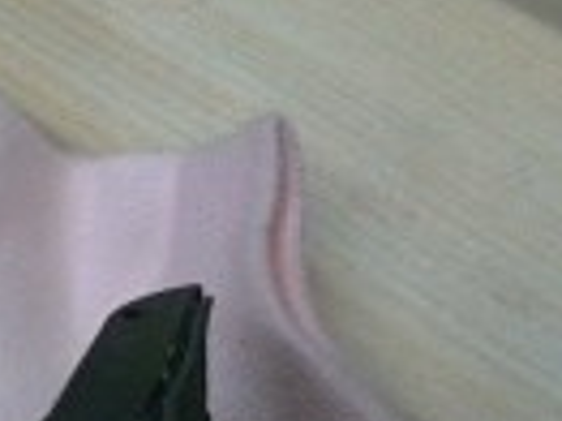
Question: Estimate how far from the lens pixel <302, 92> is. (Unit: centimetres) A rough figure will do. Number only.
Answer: 16

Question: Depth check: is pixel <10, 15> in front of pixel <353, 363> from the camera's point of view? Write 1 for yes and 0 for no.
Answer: 0

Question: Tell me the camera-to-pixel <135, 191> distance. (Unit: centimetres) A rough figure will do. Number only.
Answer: 15

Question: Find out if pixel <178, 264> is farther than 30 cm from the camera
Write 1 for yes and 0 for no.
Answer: 0

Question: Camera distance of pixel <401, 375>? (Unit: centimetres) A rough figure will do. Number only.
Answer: 13

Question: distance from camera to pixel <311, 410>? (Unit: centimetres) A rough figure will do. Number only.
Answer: 13

